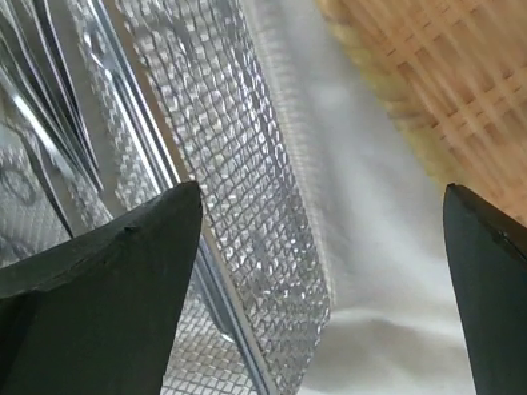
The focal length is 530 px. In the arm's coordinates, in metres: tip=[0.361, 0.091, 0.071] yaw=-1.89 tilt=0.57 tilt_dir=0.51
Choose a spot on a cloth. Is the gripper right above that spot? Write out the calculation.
Cloth: pixel (388, 386)
Going straight down, the gripper lands at: (390, 114)
Offset right in the image ≈ 0.005 m
Offset up in the image ≈ -0.161 m
Image right, in the arm's axes = (cos(yaw), sin(yaw)) = (cos(-1.89), sin(-1.89)) = (-0.314, -0.949)
Image up, in the arm's axes = (-sin(yaw), cos(yaw)) = (0.949, -0.314)
Move = offset right · image right + offset up · image up = 0.005 · (-0.314, -0.949) + (-0.161) · (0.949, -0.314) = (-0.154, 0.046) m
Target = tip + move = (0.361, 0.091) + (-0.154, 0.046) = (0.207, 0.137) m
Distance to move = √((-0.154)² + 0.046²) = 0.161 m
Lined up (within 0.02 m)? 0.161 ≥ 0.02, so no
